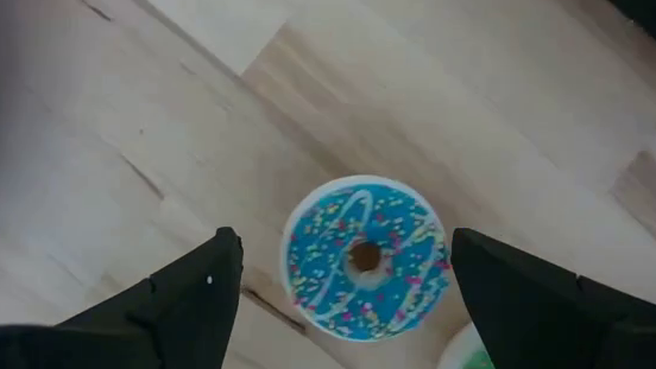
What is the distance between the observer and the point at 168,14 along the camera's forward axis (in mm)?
115

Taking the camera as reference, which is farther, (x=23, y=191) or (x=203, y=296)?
(x=23, y=191)

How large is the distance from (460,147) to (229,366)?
0.329ft

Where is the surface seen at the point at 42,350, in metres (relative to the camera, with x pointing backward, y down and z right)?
(-0.036, 0.016, -0.028)

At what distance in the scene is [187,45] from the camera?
11.6cm

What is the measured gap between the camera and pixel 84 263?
0.382 ft

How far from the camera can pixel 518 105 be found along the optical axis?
0.12m

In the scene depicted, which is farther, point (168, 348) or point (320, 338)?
point (320, 338)

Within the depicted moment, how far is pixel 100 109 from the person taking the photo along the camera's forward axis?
0.12 metres

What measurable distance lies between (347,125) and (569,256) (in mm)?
83

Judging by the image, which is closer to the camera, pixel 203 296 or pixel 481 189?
pixel 203 296

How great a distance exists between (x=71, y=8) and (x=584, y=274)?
18.2 cm

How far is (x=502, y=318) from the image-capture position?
3.36 inches

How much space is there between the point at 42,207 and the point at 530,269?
13.5 cm

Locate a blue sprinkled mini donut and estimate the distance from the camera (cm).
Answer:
(365, 258), 10.2 cm

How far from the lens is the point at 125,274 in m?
0.12

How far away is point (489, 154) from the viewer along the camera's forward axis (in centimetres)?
12.3

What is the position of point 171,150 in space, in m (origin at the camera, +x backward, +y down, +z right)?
(-0.117, -0.011, -0.049)
